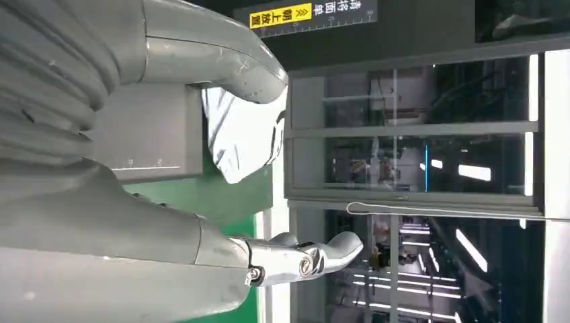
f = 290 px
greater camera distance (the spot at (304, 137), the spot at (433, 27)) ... The spot at (304, 137)
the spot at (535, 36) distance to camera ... 29.6cm
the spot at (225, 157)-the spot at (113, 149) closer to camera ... The spot at (113, 149)
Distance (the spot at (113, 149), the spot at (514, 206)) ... 249.7cm
